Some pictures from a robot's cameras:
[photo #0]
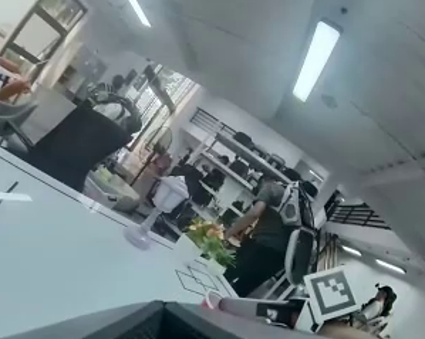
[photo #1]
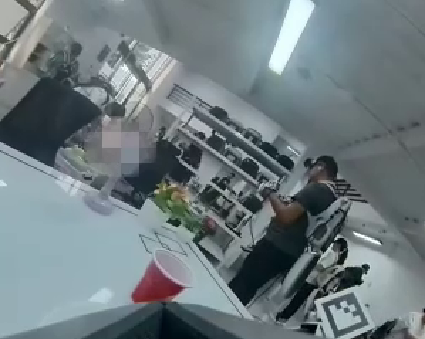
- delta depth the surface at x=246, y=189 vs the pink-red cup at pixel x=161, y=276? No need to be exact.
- 3.3m
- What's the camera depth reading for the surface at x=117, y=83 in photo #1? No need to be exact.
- 4.1m
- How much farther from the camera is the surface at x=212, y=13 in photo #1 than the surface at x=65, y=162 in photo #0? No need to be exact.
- 1.7m
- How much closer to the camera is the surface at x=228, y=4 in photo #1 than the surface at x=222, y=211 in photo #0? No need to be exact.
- 1.0m
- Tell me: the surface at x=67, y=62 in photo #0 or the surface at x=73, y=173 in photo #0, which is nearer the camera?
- the surface at x=73, y=173 in photo #0
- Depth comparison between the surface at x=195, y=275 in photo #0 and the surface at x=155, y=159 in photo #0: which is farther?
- the surface at x=155, y=159 in photo #0
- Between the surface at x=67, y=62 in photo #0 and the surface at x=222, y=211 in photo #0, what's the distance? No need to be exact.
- 4.0m
